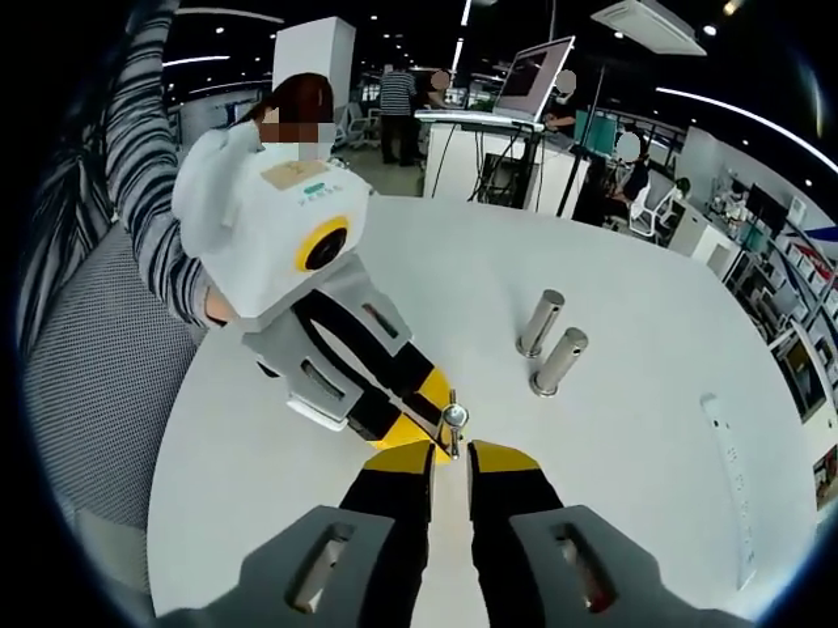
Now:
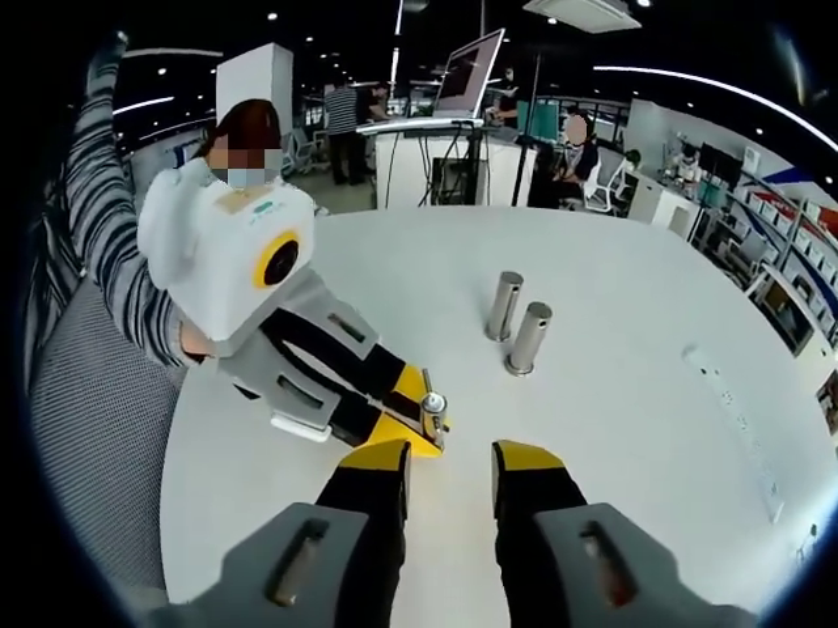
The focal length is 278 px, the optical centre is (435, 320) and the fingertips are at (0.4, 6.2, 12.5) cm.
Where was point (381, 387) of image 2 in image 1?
[405, 386]
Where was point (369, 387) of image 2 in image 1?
[393, 385]
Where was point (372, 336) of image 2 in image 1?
[405, 334]
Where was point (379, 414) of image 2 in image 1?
[398, 413]
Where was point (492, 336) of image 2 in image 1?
[523, 351]
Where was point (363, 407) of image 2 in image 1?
[384, 404]
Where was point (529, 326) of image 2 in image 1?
[562, 350]
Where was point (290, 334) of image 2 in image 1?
[322, 318]
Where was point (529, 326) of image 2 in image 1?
[562, 350]
